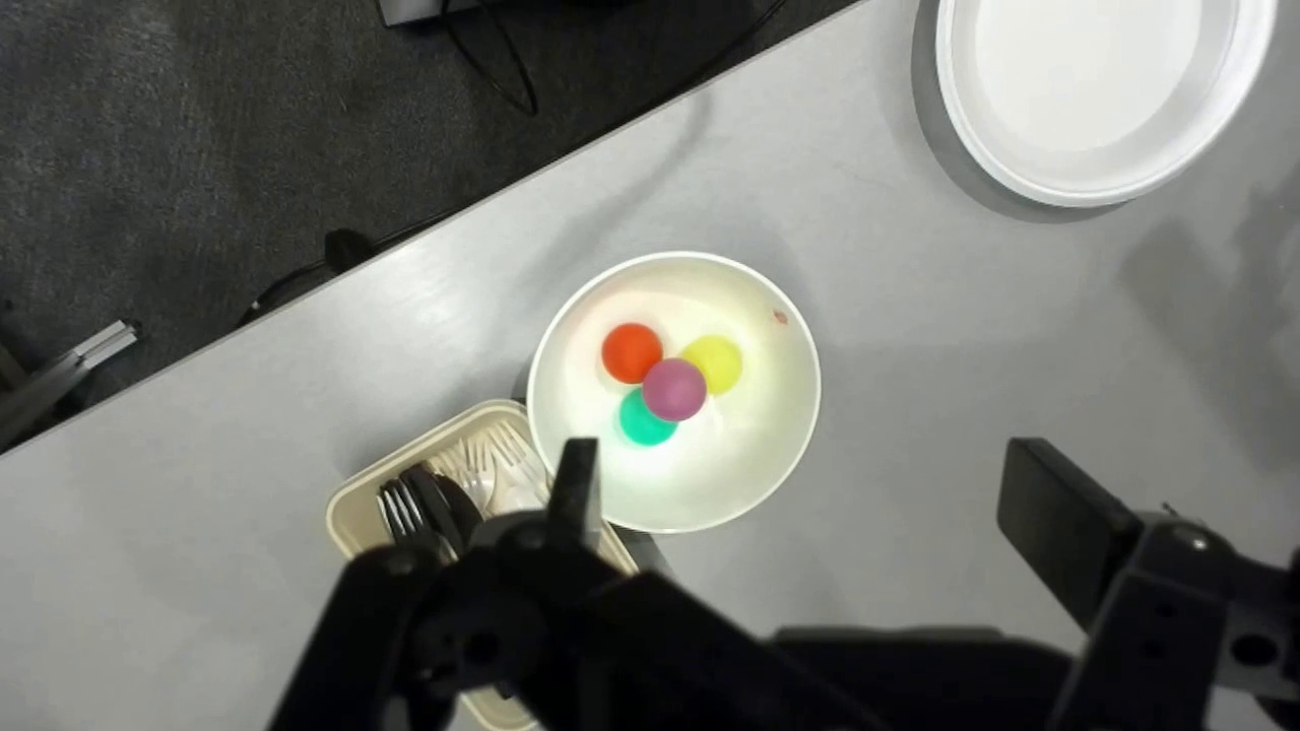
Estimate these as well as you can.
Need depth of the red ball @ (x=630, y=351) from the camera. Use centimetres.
48.4 cm
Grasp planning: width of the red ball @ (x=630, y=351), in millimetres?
37 mm
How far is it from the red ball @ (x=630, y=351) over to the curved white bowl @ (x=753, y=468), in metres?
0.111 m
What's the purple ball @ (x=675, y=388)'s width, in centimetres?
4.0 cm
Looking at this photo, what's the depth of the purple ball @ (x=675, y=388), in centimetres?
46.6 cm
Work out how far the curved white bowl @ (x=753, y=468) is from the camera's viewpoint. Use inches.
19.2 in
